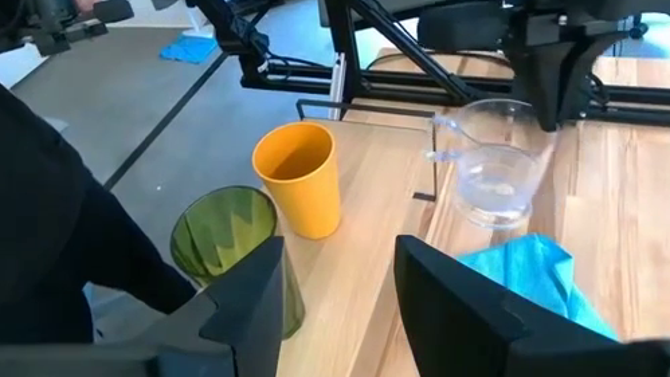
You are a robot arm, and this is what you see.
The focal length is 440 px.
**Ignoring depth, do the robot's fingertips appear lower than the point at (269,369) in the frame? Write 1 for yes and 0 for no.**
0

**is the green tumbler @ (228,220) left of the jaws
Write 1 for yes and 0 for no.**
1

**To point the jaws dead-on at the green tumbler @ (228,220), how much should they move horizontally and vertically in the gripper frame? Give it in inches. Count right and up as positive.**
[-3.0, -4.4]

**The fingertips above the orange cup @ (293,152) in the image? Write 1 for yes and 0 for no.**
0

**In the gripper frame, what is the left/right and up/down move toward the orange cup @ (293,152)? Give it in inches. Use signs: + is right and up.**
[-0.9, -3.3]

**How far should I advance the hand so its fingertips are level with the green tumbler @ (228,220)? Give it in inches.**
9.9

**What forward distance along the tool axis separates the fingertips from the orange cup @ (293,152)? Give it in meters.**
0.367

